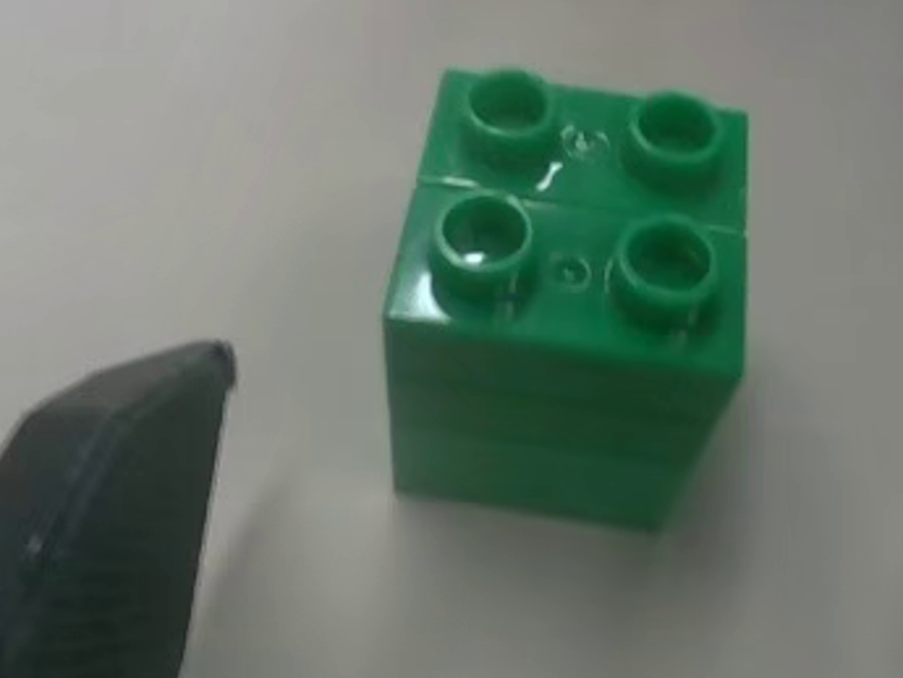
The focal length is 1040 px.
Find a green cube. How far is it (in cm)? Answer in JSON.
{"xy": [571, 297], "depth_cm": 9.0}
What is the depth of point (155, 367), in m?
0.09
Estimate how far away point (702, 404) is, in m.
0.09
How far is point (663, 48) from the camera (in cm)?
15.1
